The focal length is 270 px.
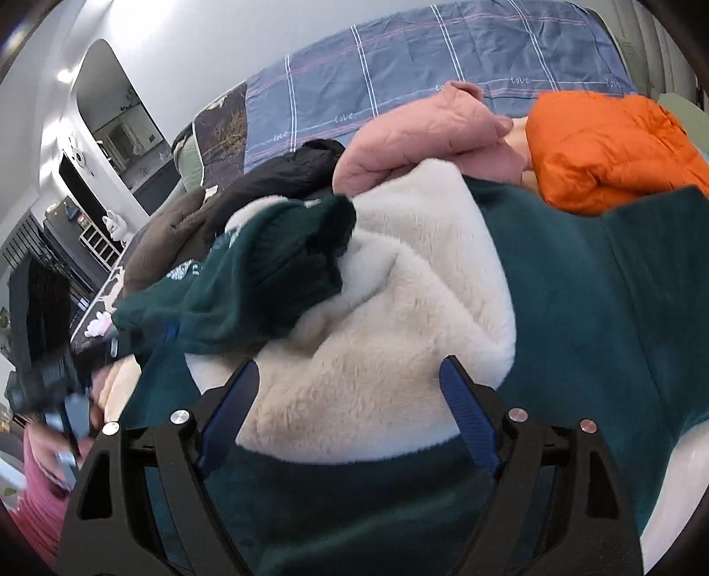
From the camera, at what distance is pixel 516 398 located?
120mm

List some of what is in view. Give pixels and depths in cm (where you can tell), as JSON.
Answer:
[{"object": "black garment", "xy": [284, 177], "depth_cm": 34.2}, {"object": "brown fleece", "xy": [173, 239], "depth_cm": 39.1}, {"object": "green sweatshirt", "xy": [576, 310], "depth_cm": 12.6}, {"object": "pink padded jacket", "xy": [421, 138], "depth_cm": 23.4}, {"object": "orange padded jacket", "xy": [612, 151]}, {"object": "cream fleece", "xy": [377, 337], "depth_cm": 13.1}]

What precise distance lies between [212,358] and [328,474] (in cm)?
10.7

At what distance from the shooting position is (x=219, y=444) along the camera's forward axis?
0.220 ft

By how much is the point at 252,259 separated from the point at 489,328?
0.130 metres

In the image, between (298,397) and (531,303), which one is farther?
(531,303)

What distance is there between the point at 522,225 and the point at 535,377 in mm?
117

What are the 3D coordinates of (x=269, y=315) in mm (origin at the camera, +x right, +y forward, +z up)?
(-46, 147, -15)

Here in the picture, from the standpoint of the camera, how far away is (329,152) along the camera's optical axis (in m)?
0.343

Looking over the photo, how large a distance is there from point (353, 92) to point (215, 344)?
938mm

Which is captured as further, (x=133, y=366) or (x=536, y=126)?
(x=133, y=366)

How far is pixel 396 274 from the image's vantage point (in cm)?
14.3

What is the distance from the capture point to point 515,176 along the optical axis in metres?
0.218

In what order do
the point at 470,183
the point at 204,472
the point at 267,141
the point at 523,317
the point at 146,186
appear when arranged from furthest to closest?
the point at 146,186, the point at 267,141, the point at 470,183, the point at 523,317, the point at 204,472

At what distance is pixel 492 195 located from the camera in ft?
0.656

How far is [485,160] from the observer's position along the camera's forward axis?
0.230 meters

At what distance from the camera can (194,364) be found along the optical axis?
16.7cm

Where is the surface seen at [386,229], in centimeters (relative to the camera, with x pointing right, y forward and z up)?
(2.4, 18.3, 4.0)
